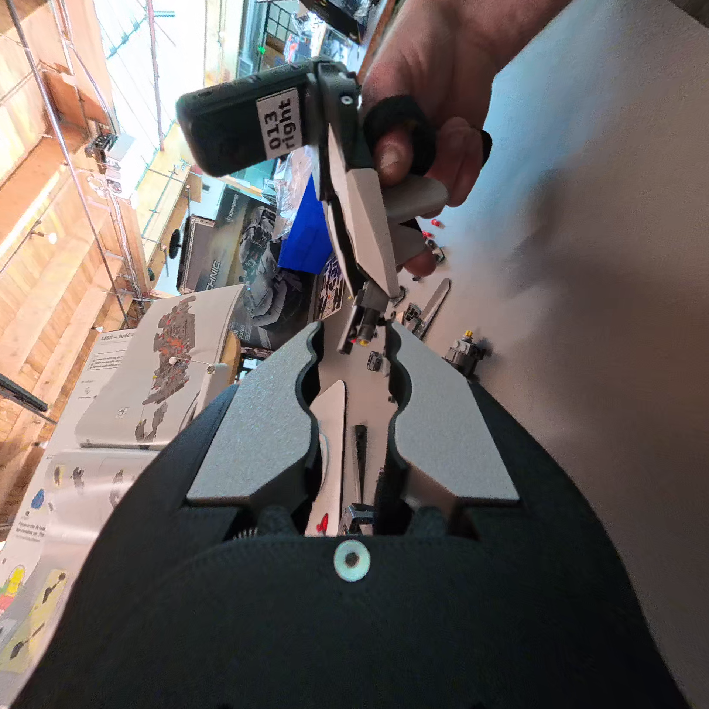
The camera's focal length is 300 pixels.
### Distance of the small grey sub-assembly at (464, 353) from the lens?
Roughly 20.7cm.

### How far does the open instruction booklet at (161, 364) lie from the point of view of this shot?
Roughly 42.6cm from the viewpoint.

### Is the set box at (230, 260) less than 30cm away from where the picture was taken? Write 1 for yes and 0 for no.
0

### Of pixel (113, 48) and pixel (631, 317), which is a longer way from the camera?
Pixel (113, 48), it's more distant.

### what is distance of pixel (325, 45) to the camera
Approximately 420.6cm.

